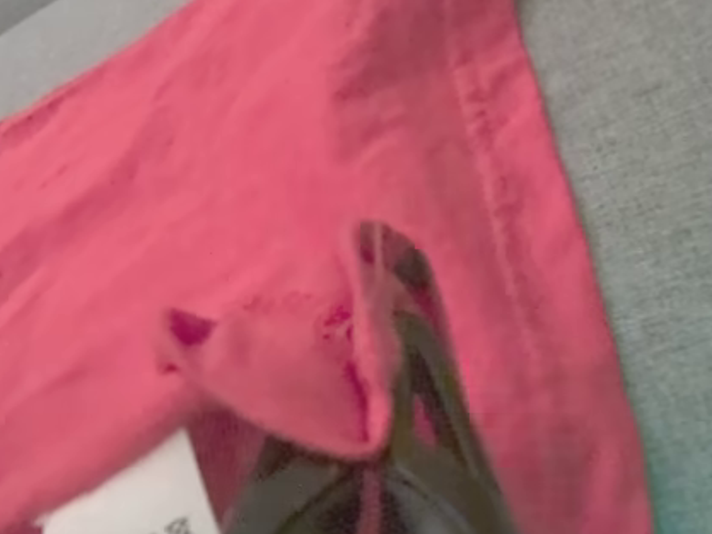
distance from camera to the surface at (58, 58) in centimetres? Roughly is fine. Leave out the unit.
=> 32
So which is further, the surface at (668, 185) or the surface at (94, 185)?
=> surface at (94, 185)
Let me know the depth of the surface at (231, 260). Report lengths in centimetres. Roughly is fine. Leave out the unit.
=> 19
depth of the surface at (70, 384)
Report lengths in centimetres. Roughly is fine. Leave out the unit.
=> 19
Guess how far the surface at (591, 398) is from the lens. Report lengths in centimetres. Roughly is fine. Leave out the unit.
=> 14
